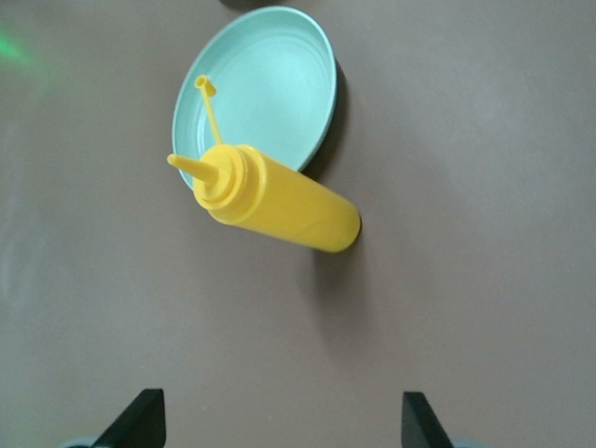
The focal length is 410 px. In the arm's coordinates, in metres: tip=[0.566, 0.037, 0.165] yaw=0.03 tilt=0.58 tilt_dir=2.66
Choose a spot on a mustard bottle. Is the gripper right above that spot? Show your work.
Mustard bottle: pixel (250, 193)
Spot straight below the gripper: (404, 360)
Offset right in the image ≈ -0.038 m
Offset up in the image ≈ 0.099 m
Image right, in the arm's axes = (cos(yaw), sin(yaw)) = (cos(0.03), sin(0.03)) = (1.000, 0.030)
Image up, in the arm's axes = (-sin(yaw), cos(yaw)) = (-0.030, 1.000)
Move = offset right · image right + offset up · image up = -0.038 · (1.000, 0.030) + 0.099 · (-0.030, 1.000) = (-0.041, 0.098) m
Goal = tip + move = (0.566, 0.037) + (-0.041, 0.098) = (0.525, 0.135) m
Length of the move = √((-0.041)² + 0.098²) = 0.106 m
Lined up (within 0.02 m)? 0.106 ≥ 0.02, so no
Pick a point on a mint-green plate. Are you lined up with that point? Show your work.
Mint-green plate: pixel (268, 63)
Spot straight below the gripper: (404, 360)
Offset right in the image ≈ -0.127 m
Offset up in the image ≈ 0.289 m
Image right, in the arm's axes = (cos(yaw), sin(yaw)) = (cos(0.03), sin(0.03)) = (1.000, 0.030)
Image up, in the arm's axes = (-sin(yaw), cos(yaw)) = (-0.030, 1.000)
Move = offset right · image right + offset up · image up = -0.127 · (1.000, 0.030) + 0.289 · (-0.030, 1.000) = (-0.136, 0.285) m
Goal = tip + move = (0.566, 0.037) + (-0.136, 0.285) = (0.430, 0.322) m
Length of the move = √((-0.136)² + 0.285²) = 0.316 m
Lined up (within 0.02 m)? 0.316 ≥ 0.02, so no
